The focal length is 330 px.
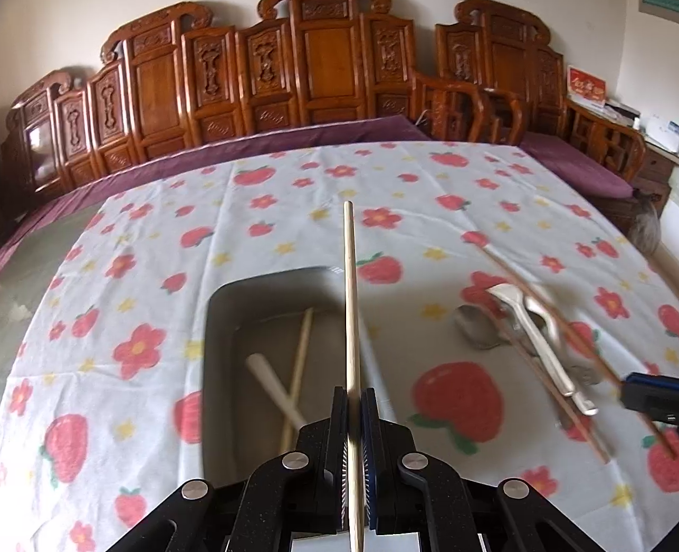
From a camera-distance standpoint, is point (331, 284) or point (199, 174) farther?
point (199, 174)

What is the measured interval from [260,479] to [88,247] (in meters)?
0.607

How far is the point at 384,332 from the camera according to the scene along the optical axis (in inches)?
11.62

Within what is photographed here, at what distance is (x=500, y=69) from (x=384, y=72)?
546 millimetres

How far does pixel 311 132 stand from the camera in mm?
1105

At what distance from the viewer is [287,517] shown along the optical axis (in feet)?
0.198

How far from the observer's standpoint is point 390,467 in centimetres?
7.5

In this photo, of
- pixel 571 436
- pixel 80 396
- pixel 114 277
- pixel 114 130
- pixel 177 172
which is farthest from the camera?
pixel 114 130

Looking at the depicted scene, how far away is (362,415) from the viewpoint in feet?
0.342

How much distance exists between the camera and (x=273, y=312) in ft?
1.004

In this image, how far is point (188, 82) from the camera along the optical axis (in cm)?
104.1

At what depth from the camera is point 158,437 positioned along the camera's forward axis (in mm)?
221

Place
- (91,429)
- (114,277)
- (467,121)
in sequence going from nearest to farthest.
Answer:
(91,429) → (114,277) → (467,121)

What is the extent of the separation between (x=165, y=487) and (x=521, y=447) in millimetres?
286

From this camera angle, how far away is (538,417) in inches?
8.52

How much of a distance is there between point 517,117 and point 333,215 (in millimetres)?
685

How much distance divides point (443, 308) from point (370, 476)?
260 millimetres

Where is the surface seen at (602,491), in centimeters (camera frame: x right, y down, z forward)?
(21.7, 16.8, 15.3)

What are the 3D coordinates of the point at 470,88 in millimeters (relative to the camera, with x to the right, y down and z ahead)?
(345, -528, 732)

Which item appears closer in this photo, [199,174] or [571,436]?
[571,436]

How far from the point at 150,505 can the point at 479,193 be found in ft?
1.951

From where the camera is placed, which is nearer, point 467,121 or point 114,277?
point 114,277

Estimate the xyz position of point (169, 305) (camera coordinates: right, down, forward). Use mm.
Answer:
(-198, 29, 339)
